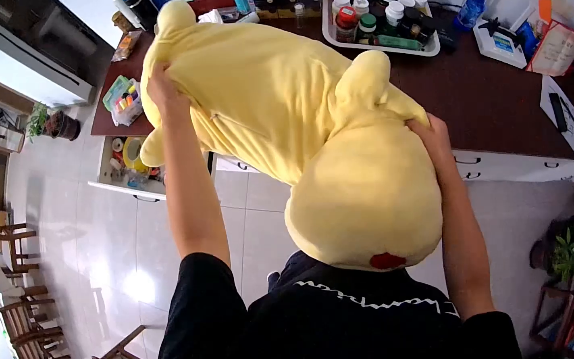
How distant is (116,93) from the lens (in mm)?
629

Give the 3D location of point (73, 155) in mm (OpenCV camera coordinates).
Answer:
(-1694, -130, 1417)

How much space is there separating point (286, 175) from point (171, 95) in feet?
0.843

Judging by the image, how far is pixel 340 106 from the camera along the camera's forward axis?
0.365 meters

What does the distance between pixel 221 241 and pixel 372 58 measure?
13.72 inches

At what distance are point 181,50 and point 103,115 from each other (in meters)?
0.523

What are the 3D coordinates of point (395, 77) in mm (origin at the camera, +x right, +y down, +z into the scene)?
(283, -261, 564)

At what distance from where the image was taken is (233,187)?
4.466ft

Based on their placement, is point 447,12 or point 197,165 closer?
point 197,165

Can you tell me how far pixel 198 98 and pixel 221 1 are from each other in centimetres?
49.4

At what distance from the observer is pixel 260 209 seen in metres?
1.391

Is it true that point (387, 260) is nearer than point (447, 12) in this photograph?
Yes

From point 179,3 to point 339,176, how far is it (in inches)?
17.05

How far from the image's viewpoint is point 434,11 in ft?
1.747

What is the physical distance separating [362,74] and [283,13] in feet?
1.472

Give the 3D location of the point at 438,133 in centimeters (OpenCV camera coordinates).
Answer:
(24.4, -6.9, 34.2)

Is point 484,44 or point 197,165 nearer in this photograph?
point 197,165

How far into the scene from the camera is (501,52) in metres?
0.482

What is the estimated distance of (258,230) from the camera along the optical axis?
55.13 inches

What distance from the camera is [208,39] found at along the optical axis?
366mm

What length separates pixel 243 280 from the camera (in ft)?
4.477
